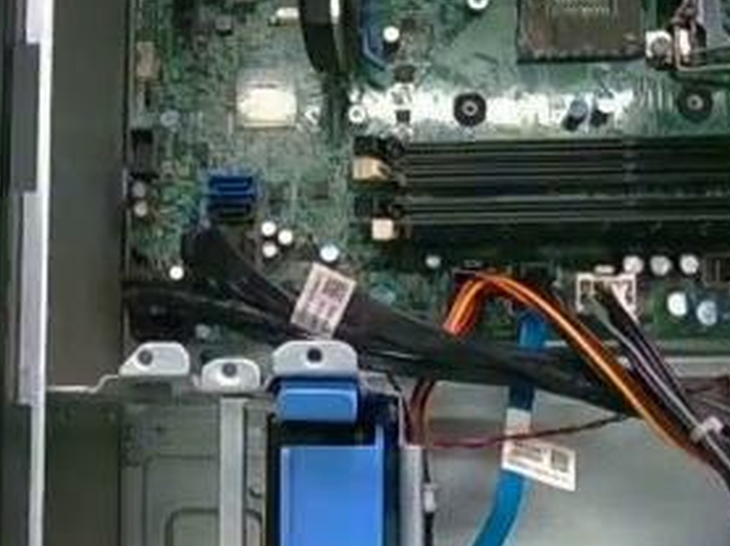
How much is the distance from the spot at pixel x=237, y=521 to the spot at pixel x=287, y=116? I need it in mm. Return JSON. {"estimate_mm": 191}
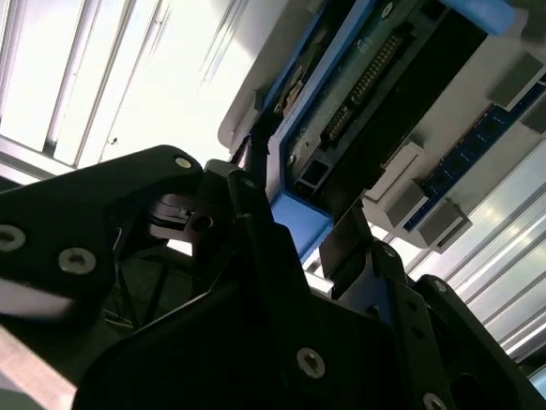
How much is the distance from the spot at pixel x=435, y=231 to the spot at pixel x=366, y=86? I need it in mm. Return JSON. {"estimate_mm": 221}
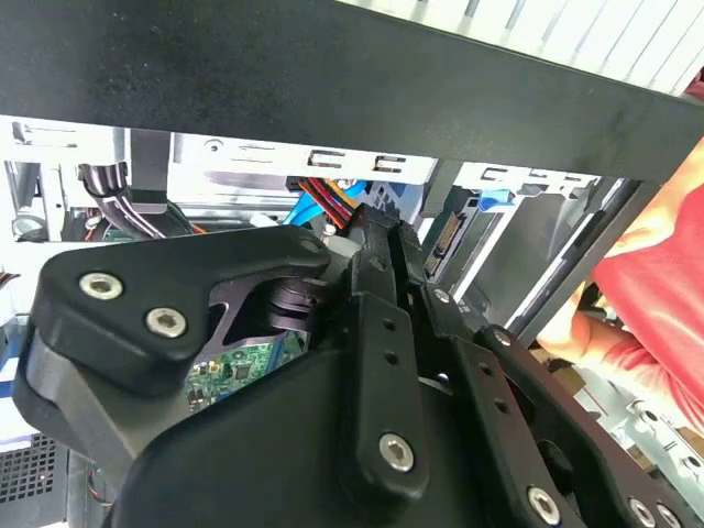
How much is the distance from the spot at pixel x=531, y=508 to the spot at pixel x=462, y=161? I need it in mm. Return JSON. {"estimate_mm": 109}
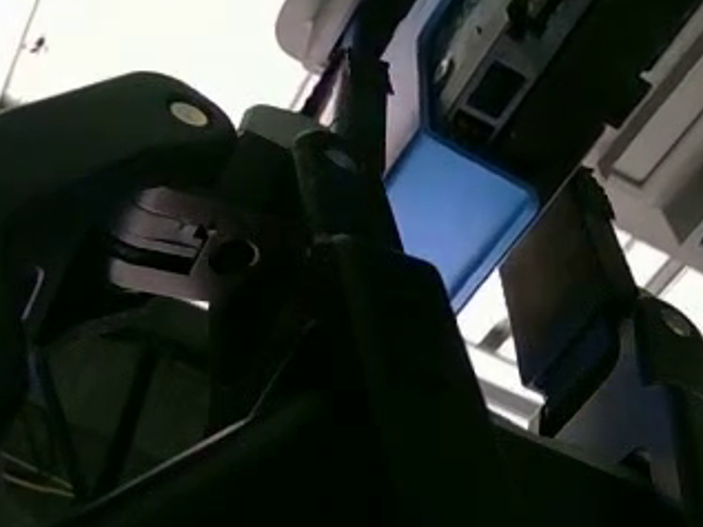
How much is the distance from the spot at pixel x=619, y=178 to the spot at pixel x=480, y=344? I need it in mm. Return JSON. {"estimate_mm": 100}
